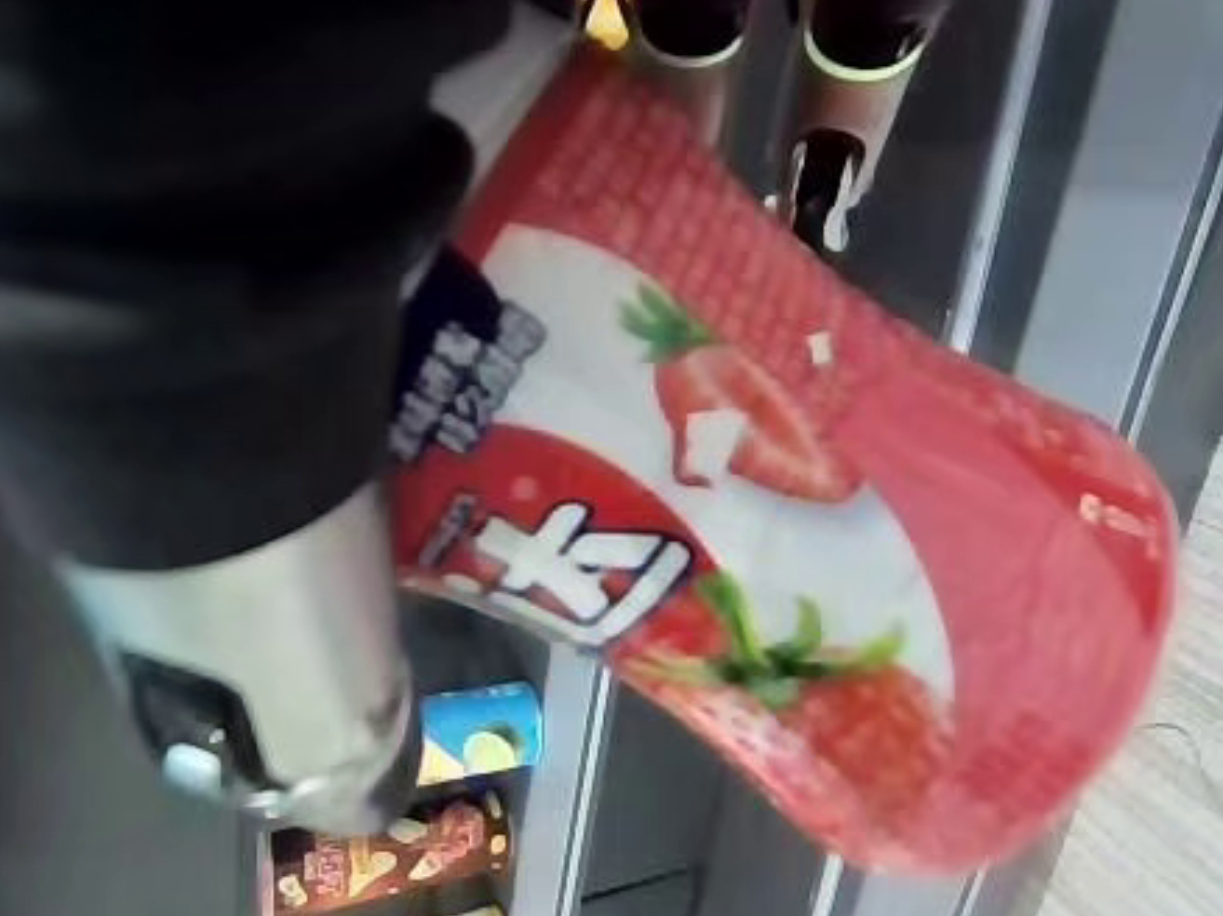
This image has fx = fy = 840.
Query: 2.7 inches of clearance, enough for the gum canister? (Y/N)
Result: Y
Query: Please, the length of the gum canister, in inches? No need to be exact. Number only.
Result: 3
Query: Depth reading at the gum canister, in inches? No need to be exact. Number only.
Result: 3
